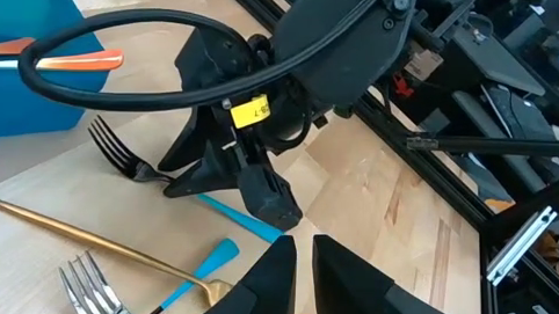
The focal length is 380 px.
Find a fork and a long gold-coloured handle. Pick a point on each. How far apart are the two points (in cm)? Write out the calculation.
Fork: at (99, 307), depth: about 24.2 cm
Long gold-coloured handle: at (37, 219), depth: about 25.1 cm
Difference in the image plane: about 7.2 cm
Depth difference = 25.1 - 24.2 = 0.9 cm
Total distance = sqrt(difference in the image plane^2 + depth difference^2) = sqrt(7.2^2 + 0.9^2) = 7.3 cm
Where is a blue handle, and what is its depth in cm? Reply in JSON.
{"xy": [225, 250], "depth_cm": 32.2}
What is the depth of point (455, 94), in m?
0.922
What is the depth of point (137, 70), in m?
0.399
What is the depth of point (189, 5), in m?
0.541
